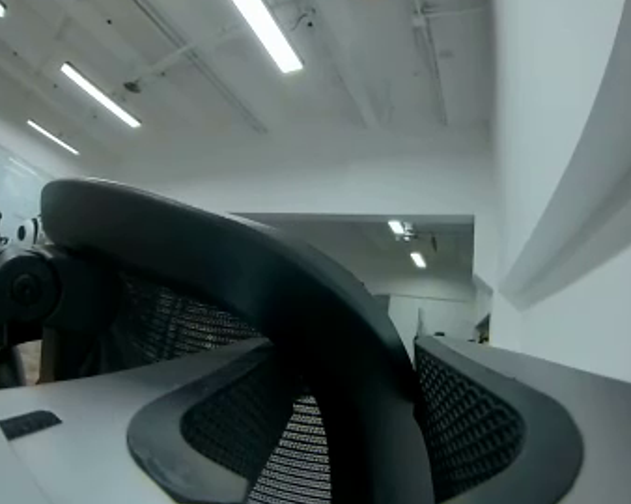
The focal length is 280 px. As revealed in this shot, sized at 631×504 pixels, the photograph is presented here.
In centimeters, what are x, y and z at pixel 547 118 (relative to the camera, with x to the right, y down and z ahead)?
(60.4, -33.0, 53.1)

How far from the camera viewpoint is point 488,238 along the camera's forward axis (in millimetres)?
2040

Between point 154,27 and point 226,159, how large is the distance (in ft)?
6.79

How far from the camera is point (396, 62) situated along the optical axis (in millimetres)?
2094

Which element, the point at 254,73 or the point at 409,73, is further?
the point at 254,73

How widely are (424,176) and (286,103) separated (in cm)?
195.8

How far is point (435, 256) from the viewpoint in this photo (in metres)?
6.24

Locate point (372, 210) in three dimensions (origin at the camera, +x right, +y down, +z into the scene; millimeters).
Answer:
(550, -401, 2671)

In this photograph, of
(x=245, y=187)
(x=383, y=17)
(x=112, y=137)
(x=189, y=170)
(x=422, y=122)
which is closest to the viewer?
(x=383, y=17)

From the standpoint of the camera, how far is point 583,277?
2.165ft

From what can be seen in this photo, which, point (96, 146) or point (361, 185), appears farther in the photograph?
point (96, 146)

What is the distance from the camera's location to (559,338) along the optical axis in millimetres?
859

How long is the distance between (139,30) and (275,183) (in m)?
2.61

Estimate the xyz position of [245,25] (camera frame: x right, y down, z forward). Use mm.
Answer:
(-745, -2120, 2158)

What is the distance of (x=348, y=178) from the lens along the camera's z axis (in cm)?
292.2

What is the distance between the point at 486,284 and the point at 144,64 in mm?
4786

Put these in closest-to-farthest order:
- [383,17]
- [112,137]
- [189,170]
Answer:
1. [383,17]
2. [189,170]
3. [112,137]

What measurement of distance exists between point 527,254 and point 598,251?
1.441 ft

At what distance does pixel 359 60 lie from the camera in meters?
2.16

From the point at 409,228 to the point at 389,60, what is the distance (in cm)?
309.4

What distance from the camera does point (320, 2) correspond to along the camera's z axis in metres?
1.62

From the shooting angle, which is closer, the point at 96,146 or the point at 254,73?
the point at 254,73

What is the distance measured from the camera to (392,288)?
6.84 metres
